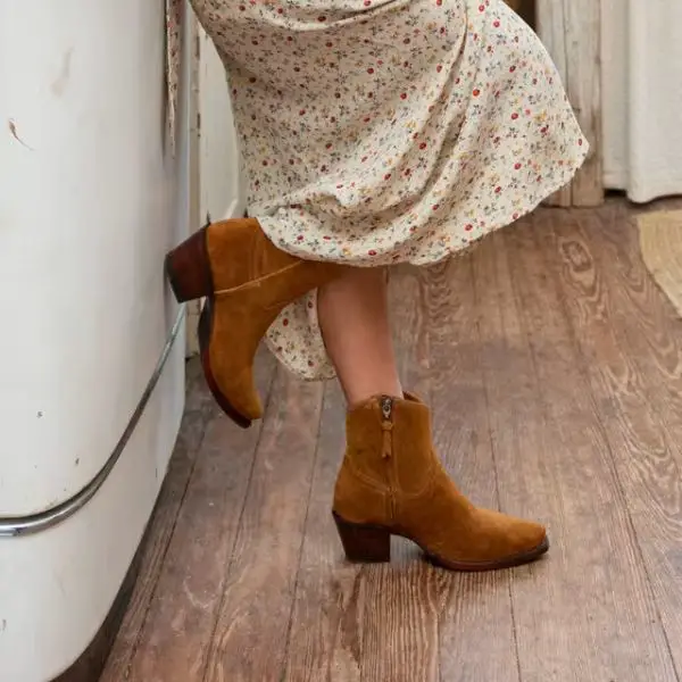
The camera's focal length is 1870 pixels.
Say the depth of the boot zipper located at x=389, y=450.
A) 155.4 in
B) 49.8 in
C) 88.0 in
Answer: C
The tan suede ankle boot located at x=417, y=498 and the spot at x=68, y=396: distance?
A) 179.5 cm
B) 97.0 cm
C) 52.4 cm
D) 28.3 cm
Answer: C
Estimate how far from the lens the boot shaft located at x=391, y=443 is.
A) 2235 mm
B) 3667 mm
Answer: A
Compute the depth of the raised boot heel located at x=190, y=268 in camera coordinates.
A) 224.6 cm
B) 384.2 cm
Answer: A
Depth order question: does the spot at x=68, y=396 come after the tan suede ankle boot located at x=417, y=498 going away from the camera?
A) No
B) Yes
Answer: A
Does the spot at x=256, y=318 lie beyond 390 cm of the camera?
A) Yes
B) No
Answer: B
